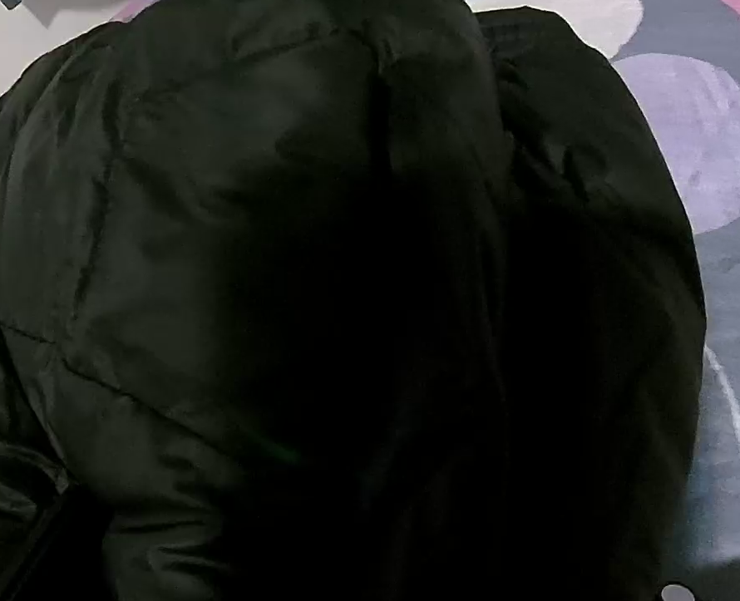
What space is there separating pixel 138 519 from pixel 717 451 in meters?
0.119

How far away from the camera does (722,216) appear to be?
10.8 cm

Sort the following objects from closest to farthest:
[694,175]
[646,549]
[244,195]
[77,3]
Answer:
[646,549] → [244,195] → [694,175] → [77,3]

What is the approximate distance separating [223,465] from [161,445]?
0.042 ft

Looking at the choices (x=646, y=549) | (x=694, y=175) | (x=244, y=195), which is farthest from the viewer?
(x=694, y=175)

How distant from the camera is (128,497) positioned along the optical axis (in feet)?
0.278

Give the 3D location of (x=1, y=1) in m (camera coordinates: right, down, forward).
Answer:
(-0.524, -0.475, 0.520)

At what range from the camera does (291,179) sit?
9.2cm

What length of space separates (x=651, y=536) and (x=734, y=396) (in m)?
0.041

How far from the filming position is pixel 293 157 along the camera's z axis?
9.3 centimetres

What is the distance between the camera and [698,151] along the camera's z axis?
11.8 cm

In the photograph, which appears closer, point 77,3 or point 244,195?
point 244,195

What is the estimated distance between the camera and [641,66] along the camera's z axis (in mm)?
140

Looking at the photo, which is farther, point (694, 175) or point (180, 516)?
point (694, 175)

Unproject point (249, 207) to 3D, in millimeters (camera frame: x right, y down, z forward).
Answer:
(-22, -17, 91)

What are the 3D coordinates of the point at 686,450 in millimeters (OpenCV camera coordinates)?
(60, 26, 79)

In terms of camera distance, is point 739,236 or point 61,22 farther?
point 61,22

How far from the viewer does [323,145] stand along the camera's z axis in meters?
0.094

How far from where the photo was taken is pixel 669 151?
12.3cm

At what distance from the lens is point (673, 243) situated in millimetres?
96

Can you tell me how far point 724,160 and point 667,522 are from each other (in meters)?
0.098

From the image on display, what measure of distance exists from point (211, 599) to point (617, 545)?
7.2 centimetres

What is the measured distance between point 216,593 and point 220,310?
5.1 centimetres
